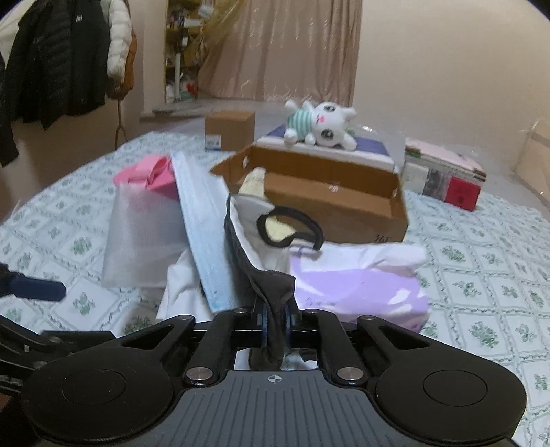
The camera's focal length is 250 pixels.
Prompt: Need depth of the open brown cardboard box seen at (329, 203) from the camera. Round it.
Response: Approximately 14 inches.

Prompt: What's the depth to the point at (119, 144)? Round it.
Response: About 59 inches from the camera.

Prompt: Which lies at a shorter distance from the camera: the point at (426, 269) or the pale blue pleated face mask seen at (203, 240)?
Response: The pale blue pleated face mask seen at (203, 240) is closer.

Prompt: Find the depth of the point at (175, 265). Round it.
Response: Maybe 9 inches.

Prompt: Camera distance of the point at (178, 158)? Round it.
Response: It's roughly 10 inches from the lens.

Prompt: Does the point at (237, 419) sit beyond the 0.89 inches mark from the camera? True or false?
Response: True.

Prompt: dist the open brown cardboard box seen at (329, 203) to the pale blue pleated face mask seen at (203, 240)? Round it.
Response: It comes to 8 inches.

